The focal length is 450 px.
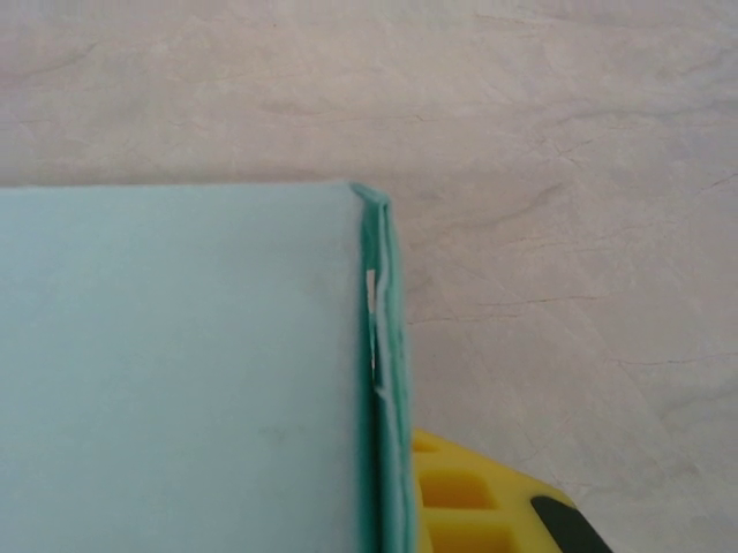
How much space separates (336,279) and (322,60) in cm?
17.3

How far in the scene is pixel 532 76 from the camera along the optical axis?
0.29 m

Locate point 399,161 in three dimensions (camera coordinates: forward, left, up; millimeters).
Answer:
(271, -21, 70)

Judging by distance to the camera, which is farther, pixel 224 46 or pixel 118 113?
pixel 224 46

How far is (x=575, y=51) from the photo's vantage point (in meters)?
0.30

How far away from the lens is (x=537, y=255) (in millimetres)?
237

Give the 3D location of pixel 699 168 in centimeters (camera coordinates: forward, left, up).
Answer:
(25.4, -19.0, 6.2)

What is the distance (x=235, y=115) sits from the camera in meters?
0.30

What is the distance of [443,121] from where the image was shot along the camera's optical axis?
283mm

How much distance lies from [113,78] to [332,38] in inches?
6.32

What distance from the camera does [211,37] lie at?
1.105 ft

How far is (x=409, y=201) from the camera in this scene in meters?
0.26

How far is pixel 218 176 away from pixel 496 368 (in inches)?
7.62

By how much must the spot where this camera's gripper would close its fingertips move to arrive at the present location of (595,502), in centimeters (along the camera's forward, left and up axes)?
(9.1, -9.4, -5.7)

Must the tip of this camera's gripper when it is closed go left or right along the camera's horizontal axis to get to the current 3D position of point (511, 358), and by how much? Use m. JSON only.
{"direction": "right", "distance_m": 0.068}

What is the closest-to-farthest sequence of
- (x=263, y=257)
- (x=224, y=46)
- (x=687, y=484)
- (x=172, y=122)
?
(x=687, y=484) < (x=263, y=257) < (x=172, y=122) < (x=224, y=46)

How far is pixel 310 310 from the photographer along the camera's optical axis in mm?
229

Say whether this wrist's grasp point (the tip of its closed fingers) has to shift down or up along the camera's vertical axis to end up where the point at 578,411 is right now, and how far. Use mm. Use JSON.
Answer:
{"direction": "down", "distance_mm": 25}

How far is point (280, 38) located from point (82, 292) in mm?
222

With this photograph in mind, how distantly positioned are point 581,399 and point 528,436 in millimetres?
30

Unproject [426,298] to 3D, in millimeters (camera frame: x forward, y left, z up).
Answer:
(230, -32, -11)

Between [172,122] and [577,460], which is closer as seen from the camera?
[577,460]

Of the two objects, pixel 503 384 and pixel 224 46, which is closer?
pixel 503 384

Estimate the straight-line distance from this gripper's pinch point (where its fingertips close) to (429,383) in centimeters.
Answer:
12.3

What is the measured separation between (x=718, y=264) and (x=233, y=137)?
28.3 cm

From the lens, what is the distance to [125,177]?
0.28m

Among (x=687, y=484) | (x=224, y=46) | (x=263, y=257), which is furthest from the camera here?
(x=224, y=46)
